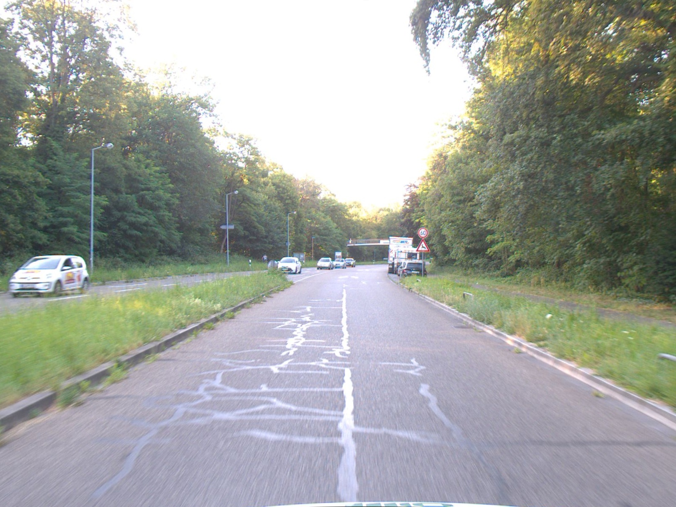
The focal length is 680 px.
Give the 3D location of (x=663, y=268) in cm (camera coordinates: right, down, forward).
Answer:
(928, 42, 1914)

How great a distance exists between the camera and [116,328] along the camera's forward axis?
35.3 feet

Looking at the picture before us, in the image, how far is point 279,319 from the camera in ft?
56.3

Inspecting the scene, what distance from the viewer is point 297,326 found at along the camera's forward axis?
1545cm

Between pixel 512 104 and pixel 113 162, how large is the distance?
41.7m

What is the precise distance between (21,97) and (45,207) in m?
8.70

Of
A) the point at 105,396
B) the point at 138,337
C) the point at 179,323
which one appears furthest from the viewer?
the point at 179,323

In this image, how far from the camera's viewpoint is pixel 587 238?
25544 millimetres

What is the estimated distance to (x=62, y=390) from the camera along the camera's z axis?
7252mm

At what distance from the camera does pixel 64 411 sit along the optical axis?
6.87m

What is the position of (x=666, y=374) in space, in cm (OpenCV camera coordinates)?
(342, 120, 698)

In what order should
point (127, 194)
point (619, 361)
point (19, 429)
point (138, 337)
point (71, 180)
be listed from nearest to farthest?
1. point (19, 429)
2. point (619, 361)
3. point (138, 337)
4. point (71, 180)
5. point (127, 194)

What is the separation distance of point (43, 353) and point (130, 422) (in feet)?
7.14

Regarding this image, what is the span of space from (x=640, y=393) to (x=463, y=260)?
5029cm

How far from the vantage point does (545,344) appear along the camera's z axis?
438 inches

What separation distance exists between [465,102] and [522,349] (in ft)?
84.6

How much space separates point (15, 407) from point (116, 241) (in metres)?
50.2

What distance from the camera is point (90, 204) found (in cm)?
4629

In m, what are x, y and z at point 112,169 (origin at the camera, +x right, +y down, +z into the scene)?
(-16.91, -6.00, 51.89)

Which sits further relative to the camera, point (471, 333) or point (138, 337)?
point (471, 333)

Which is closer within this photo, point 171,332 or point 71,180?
point 171,332

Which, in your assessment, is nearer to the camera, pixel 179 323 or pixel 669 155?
pixel 179 323

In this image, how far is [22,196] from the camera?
40.5m
